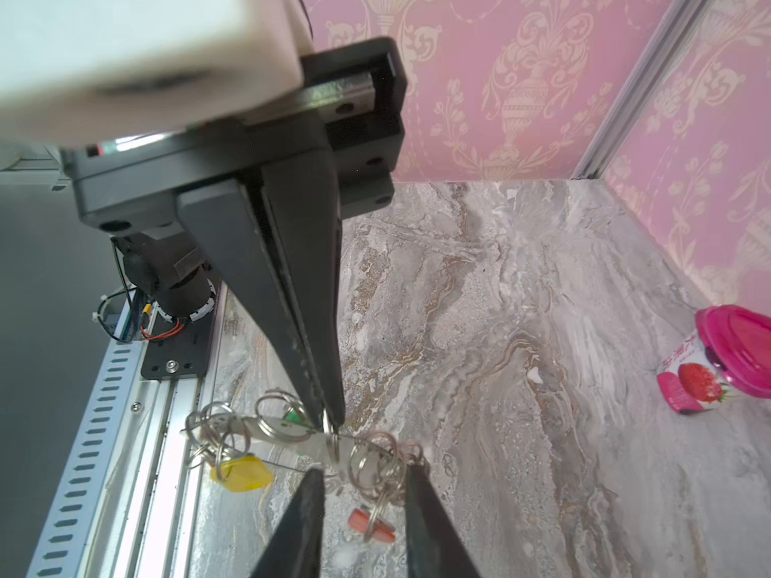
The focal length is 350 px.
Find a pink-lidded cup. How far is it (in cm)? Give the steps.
Location: (741, 356)
Endpoints: (727, 305), (742, 396)
Span in pixels = √((742 − 727)² + (396 − 305)²) = 92 px
Actual span ≈ 8.9 cm
Distance = focal length × actual span ÷ span in pixels = 350 × 8.9 ÷ 92 = 33.9 cm
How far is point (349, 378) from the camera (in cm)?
41.3
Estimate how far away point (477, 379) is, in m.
0.42
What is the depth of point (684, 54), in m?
0.57
